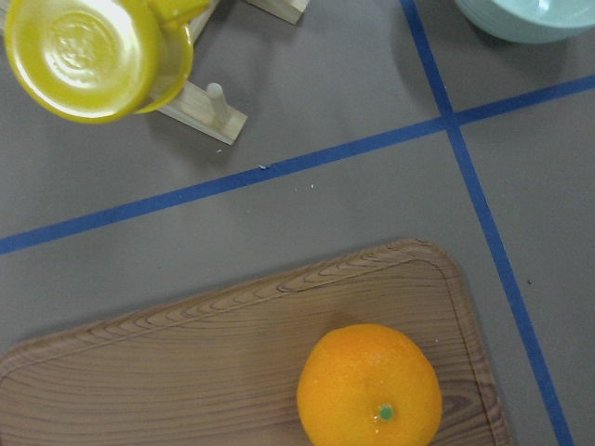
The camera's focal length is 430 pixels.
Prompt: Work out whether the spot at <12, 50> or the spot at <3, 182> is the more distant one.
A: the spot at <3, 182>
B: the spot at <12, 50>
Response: A: the spot at <3, 182>

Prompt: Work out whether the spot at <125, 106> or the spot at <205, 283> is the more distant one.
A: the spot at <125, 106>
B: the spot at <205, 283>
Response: B: the spot at <205, 283>

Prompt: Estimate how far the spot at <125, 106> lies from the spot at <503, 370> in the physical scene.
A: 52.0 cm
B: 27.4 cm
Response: B: 27.4 cm

